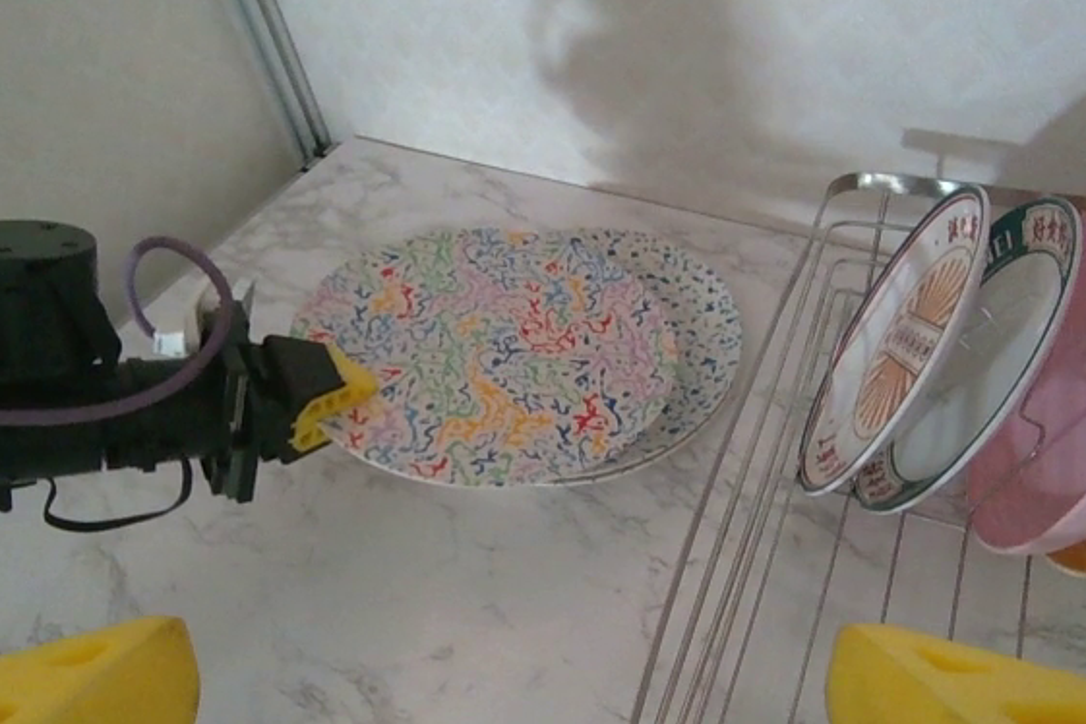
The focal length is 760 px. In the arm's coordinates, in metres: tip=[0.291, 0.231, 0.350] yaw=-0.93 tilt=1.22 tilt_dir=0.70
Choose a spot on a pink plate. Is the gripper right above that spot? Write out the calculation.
Pink plate: at (1073, 428)
Where the gripper would land: below the picture
Gap right in the picture ≈ 0.208 m
Gap up in the picture ≈ 0.170 m
Picture right, in the arm's axes = (cos(yaw), sin(yaw)) = (cos(-0.93), sin(-0.93)) = (0.598, -0.802)
Picture up, in the arm's axes = (-sin(yaw), cos(yaw)) = (0.802, 0.598)
Move = gap right · picture right + gap up · picture up = 0.208 · (0.598, -0.802) + 0.170 · (0.802, 0.598) = (0.261, -0.065) m
Goal = tip + move = (0.291, 0.231) + (0.261, -0.065) = (0.552, 0.166) m
Distance to move = √(0.261² + (-0.065)²) = 0.269 m
Lined up (within 0.02 m)? 0.269 ≥ 0.02, so no
